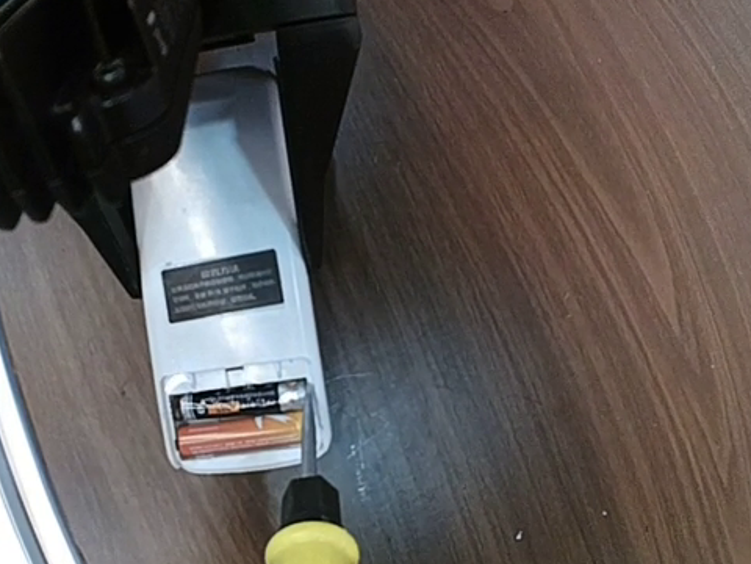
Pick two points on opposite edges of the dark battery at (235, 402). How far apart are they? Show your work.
True span ≈ 4.2 cm
Edge pixels: (172, 410), (304, 394)
Apparent span = √((304 - 172)² + (410 - 394)²) = 133 px
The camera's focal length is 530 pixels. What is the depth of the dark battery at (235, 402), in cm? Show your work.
Distance = focal length · true span / apparent span = 530 · 4.2 / 133 = 16.7 cm
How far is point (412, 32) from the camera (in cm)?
22.0
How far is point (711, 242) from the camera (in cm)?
21.8
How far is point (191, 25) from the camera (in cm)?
7.3
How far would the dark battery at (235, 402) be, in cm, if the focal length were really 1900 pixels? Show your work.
Distance = focal length · true span / apparent span = 1900 · 4.2 / 133 = 60.0 cm
